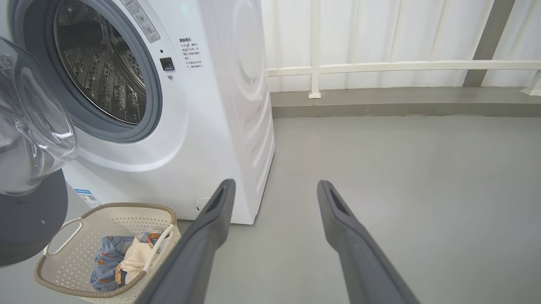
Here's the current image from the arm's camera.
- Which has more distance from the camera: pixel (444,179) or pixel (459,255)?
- Pixel (444,179).
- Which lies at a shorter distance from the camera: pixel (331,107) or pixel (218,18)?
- Pixel (218,18).
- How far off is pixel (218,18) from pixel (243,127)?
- 22.0 cm.
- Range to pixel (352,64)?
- 106.3 cm.
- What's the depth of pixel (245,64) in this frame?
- 48.8 cm.
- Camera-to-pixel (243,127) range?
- 48.4 cm.
